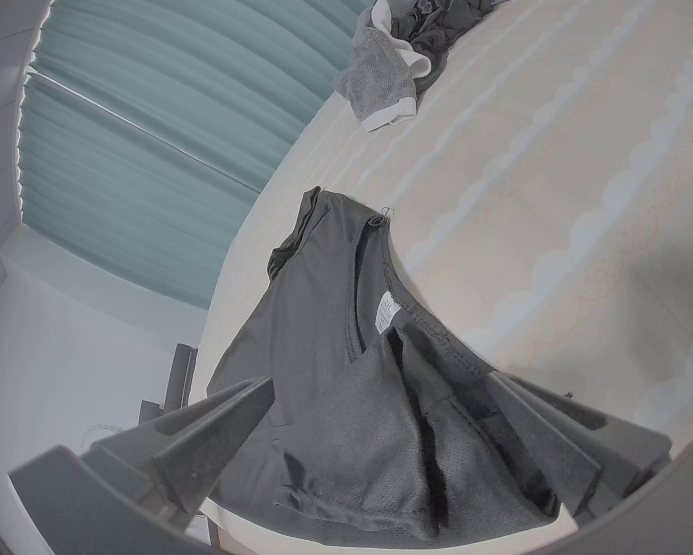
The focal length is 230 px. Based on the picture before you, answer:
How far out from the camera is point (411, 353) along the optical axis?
0.119m

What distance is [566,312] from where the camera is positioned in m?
0.074

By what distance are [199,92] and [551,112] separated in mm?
1770

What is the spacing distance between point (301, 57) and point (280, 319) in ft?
5.071

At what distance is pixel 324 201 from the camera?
0.323 meters

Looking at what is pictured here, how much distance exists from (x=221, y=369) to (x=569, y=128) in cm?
67.5

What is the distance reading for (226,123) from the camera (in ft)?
4.081

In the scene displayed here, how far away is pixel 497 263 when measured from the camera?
11.0 cm

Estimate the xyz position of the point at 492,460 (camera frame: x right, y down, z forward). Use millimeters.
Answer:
(56, 74, 67)

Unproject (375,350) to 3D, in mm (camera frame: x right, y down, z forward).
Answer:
(17, 45, 139)

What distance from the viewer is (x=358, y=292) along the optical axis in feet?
0.638

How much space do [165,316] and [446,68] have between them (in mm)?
2845

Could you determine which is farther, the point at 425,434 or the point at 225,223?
the point at 225,223

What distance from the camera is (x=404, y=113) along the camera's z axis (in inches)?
9.58

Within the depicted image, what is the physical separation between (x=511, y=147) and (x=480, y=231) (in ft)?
0.224

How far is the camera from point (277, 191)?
0.789 m

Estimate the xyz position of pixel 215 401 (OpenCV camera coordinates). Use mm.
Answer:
(-45, 42, 69)

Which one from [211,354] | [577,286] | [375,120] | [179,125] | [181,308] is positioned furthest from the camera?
[181,308]

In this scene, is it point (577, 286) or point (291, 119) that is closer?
point (577, 286)

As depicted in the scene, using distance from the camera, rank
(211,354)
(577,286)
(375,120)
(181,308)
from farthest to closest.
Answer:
1. (181,308)
2. (211,354)
3. (375,120)
4. (577,286)

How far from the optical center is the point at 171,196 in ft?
4.993
